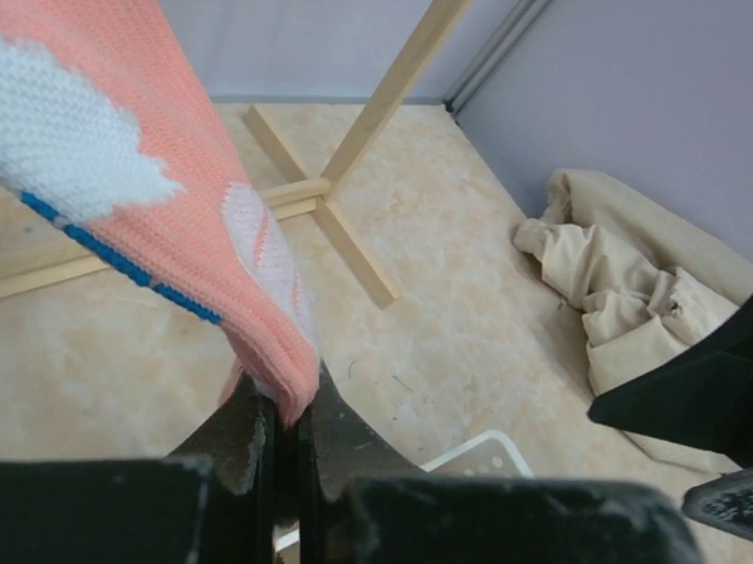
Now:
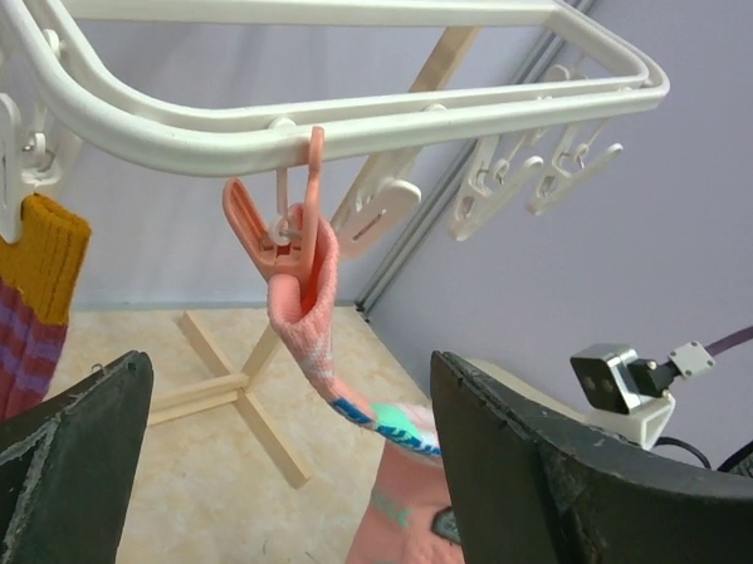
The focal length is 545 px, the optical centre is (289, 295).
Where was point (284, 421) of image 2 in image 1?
[367, 235]
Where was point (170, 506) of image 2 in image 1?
hidden
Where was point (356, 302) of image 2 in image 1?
[444, 100]
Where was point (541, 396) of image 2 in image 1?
[666, 214]
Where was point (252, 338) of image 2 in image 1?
[330, 139]
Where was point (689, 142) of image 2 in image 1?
out of view
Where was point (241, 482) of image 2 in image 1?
[323, 301]
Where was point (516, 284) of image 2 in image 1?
[659, 74]
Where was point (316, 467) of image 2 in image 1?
[403, 287]
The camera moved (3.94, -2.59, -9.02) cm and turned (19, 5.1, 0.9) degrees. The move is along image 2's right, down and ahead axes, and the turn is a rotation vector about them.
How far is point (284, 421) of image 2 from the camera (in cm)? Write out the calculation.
In image 1: (367, 235)
Lens distortion: small
Without the rotation = (367, 235) rotated by (-19, -5.1, -0.9) degrees = (319, 417)
Parallax in x = 319 - 284 = 35 px
Pixels from centre = 319 - 289 = 30 px
Depth = (focal length × move right - pixels from centre × move ahead) / parallax = (545 × 3.94 - 30 × (-9.02)) / 35 = (2147.3 - (-270.6)) / 35 = 2417.9 / 35 = 69.1 cm
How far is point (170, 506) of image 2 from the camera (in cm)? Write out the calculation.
In image 1: hidden, so can't triangulate
Depth ≈ 52.4 cm
